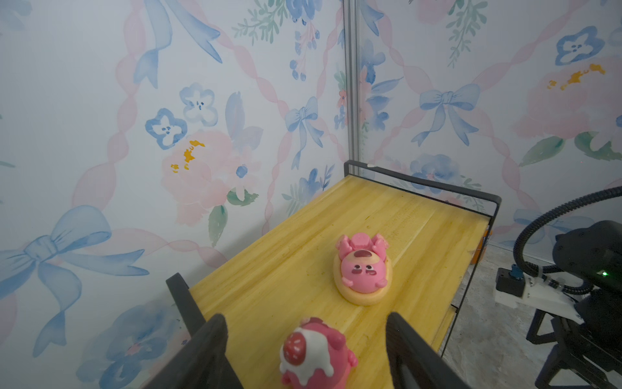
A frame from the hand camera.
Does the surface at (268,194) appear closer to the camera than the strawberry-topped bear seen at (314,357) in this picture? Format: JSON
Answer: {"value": false}
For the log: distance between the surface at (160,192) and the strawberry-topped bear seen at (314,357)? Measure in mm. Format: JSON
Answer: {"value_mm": 393}
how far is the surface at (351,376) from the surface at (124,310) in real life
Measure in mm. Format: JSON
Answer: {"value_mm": 427}
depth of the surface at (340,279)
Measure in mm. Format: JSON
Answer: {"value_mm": 192}
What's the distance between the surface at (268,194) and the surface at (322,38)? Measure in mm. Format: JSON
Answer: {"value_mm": 440}
